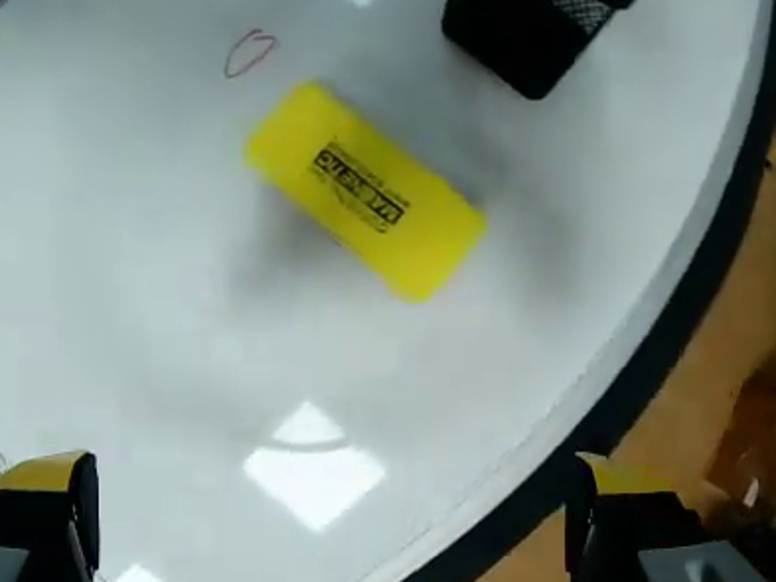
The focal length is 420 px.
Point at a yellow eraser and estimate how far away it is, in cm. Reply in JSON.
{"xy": [336, 168], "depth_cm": 17.9}
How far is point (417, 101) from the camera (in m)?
0.200
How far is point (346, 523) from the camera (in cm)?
19.7
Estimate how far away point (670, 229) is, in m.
0.180
